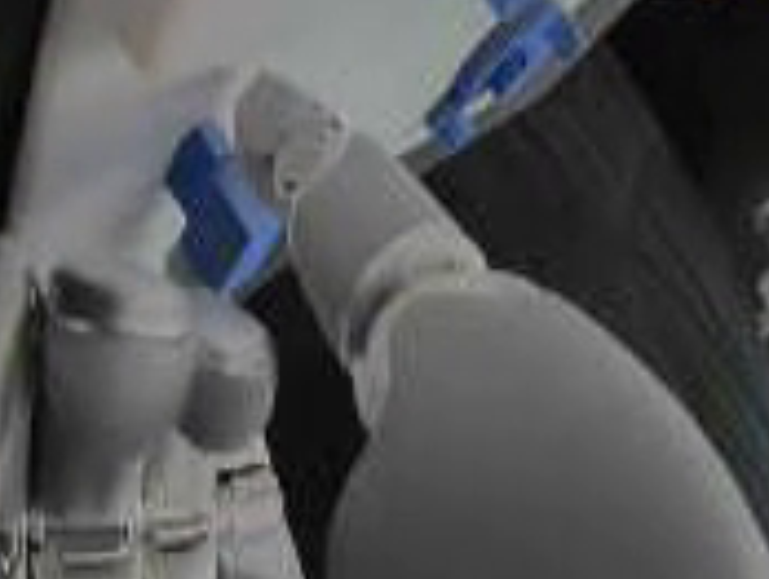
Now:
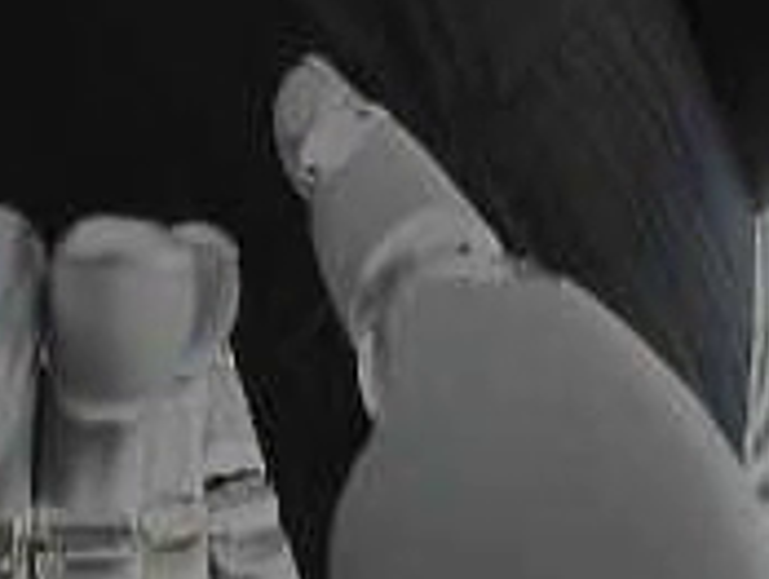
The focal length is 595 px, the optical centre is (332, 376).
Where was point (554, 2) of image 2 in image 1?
[597, 228]
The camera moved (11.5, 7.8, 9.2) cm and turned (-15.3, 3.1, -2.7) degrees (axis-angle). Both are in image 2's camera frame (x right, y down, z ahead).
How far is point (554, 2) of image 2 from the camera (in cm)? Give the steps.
In image 1: (597, 228)
Lens distortion: too large to triangulate
Depth ≈ 143.1 cm
